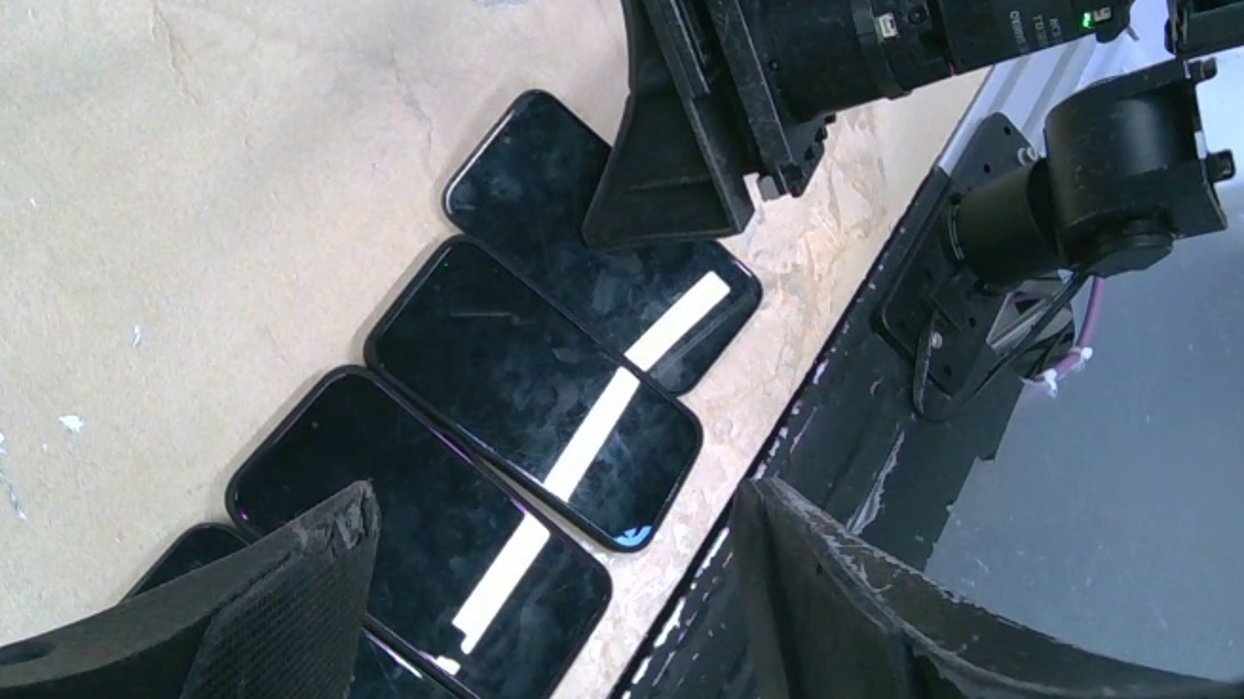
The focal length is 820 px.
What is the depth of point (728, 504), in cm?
39.8
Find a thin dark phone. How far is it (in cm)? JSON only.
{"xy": [207, 538], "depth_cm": 28.7}
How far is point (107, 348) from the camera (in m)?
0.293
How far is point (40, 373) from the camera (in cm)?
28.2
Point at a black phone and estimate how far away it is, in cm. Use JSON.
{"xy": [487, 601], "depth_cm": 32.5}
